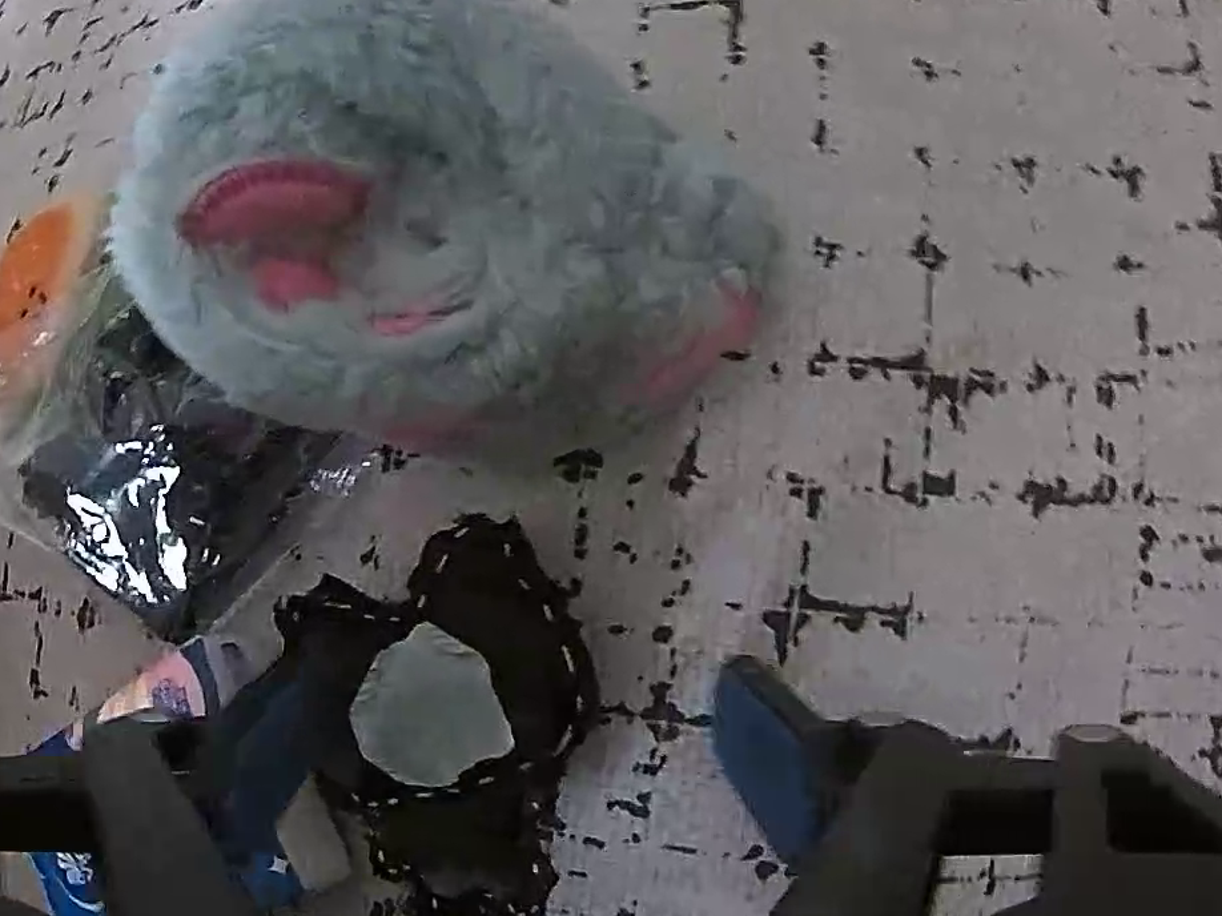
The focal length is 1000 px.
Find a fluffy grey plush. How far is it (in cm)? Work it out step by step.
Pixel: (390, 211)
Opposite edges: (272, 416), (585, 51)
Size in pixels = sqrt((585 - 272)^2 + (416 - 51)^2) = 481 px
Physical size: about 6.8 cm
Depth = focal length * physical size / size in pixels = 1000 * 6.8 / 481 = 14.1 cm
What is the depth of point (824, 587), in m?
0.16
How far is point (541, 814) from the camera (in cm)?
15.0
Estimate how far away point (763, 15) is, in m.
0.19
